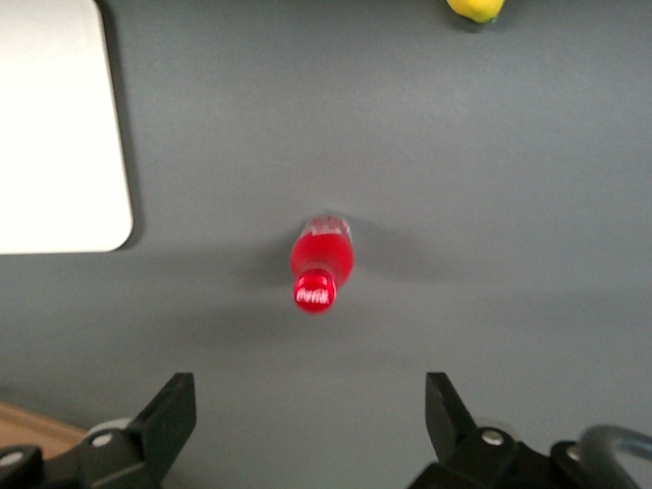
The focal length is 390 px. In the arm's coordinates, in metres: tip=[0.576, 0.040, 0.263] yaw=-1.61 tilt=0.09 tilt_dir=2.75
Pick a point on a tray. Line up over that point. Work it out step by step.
Tray: pixel (57, 133)
Where the gripper would land: (320, 298)
Error right in the image: about -0.285 m
Error up in the image: about 0.119 m
Image right, in the arm's axes = (cos(yaw), sin(yaw)) = (cos(-1.61), sin(-1.61)) = (-0.039, -0.999)
Image up, in the arm's axes = (-sin(yaw), cos(yaw)) = (0.999, -0.039)
Move = error right * image right + error up * image up = -0.285 * (-0.039, -0.999) + 0.119 * (0.999, -0.039) = (0.130, 0.280) m
Target = tip + move = (0.576, 0.040) + (0.130, 0.280) = (0.706, 0.320) m
Length of the move = sqrt(0.130^2 + 0.280^2) = 0.309 m
Lined up before moving (within 0.02 m)? 0.309 >= 0.02, so no
